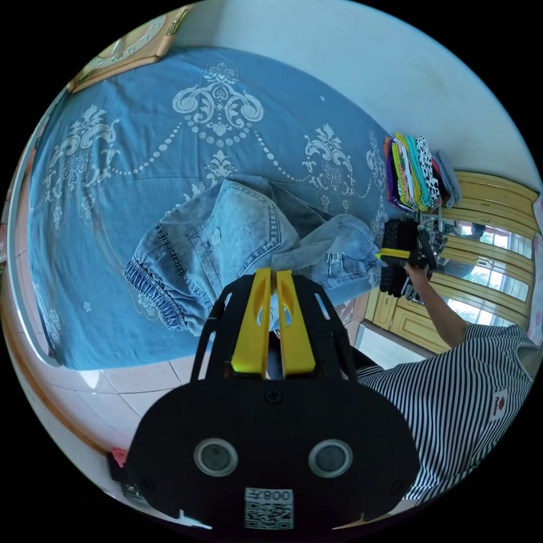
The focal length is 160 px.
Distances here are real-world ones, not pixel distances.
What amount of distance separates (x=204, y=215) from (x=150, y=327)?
0.365 meters

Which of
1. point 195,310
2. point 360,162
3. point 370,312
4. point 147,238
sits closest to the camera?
point 147,238

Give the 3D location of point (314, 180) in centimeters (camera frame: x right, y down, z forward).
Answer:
(16.1, -38.1, 55.8)

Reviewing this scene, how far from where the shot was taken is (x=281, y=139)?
0.450 m

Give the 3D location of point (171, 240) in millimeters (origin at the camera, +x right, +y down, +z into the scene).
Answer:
(-265, -93, 355)

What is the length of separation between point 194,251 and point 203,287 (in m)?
0.101

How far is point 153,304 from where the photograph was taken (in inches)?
14.69

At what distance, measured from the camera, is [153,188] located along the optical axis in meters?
0.314

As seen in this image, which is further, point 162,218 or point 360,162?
point 360,162

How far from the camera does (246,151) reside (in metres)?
0.411

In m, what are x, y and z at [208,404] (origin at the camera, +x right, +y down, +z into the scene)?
(-0.023, 0.045, 0.043)

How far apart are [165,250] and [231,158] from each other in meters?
0.331

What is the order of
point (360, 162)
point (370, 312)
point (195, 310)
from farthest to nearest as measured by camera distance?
point (370, 312) > point (360, 162) > point (195, 310)

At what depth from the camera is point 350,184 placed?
2.160 feet

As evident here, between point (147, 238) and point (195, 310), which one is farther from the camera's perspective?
point (195, 310)

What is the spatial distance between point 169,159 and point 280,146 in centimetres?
37.0

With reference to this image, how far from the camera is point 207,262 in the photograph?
1.296 ft

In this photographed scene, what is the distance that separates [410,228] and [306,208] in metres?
0.781

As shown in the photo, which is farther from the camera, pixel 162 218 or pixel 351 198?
pixel 351 198

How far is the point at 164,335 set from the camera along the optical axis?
15.65 inches

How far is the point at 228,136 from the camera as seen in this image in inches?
14.49

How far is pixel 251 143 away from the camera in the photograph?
410 millimetres

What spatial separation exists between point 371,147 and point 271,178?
82.8 centimetres
